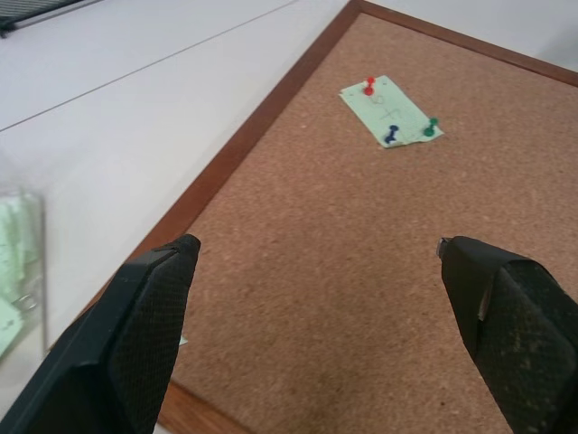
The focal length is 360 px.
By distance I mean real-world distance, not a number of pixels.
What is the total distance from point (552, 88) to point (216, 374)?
1.159ft

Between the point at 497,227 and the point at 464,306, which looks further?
the point at 497,227

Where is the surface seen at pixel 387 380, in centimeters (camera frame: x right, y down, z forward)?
(5.0, 8.2, 17.8)

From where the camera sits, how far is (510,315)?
0.226ft

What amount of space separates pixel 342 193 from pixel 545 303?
6.93 inches

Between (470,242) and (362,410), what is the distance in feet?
0.389

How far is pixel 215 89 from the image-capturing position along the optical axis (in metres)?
0.292

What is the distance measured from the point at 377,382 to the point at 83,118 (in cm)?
27.2

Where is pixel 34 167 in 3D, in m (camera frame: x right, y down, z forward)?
(-0.176, -0.036, 0.244)

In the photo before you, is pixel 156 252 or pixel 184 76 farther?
pixel 184 76

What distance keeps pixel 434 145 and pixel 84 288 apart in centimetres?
25.3

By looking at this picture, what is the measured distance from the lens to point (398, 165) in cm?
25.1

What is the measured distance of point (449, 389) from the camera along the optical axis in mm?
178

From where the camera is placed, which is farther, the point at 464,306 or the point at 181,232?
the point at 181,232

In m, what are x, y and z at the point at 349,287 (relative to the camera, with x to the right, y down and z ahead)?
(0.035, 0.039, 0.203)

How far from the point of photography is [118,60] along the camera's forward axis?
306 millimetres

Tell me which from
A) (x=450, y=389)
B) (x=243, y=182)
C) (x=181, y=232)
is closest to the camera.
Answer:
(x=450, y=389)

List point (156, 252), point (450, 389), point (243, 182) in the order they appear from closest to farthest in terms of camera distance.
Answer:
1. point (156, 252)
2. point (450, 389)
3. point (243, 182)

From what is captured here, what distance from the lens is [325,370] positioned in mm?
179

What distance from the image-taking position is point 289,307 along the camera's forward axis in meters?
0.195

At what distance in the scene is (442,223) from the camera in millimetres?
228

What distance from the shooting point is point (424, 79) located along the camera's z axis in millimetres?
302

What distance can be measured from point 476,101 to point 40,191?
336 millimetres
